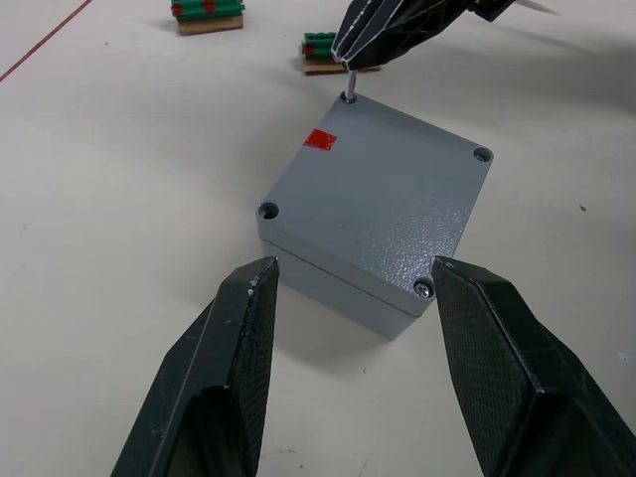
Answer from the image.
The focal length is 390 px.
farther from lens, the point at 418,172 or the point at 55,45: point at 55,45
camera range to the point at 444,210 (meters): 0.150
the point at 444,210 to the point at 456,157 dist (meters): 0.027
nearer to lens (the point at 456,157 / the point at 266,326): point at 266,326
the point at 478,155 distance from viewpoint (meters): 0.165
